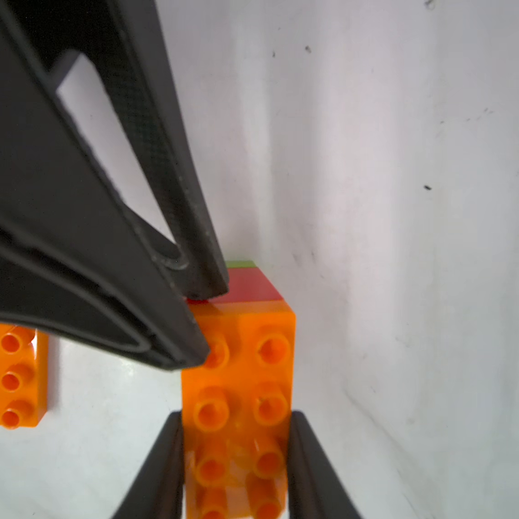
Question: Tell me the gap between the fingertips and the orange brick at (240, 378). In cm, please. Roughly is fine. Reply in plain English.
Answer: The orange brick at (240, 378) lies roughly 3 cm from the fingertips.

